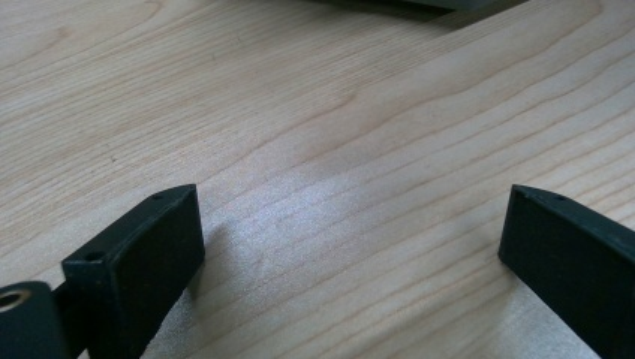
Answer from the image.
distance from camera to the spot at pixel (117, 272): 2.4 inches
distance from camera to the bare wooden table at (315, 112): 6.1 inches
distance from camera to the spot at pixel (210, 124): 6.0 inches
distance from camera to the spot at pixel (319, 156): 5.7 inches
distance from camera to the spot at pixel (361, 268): 4.8 inches
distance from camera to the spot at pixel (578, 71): 6.5 inches
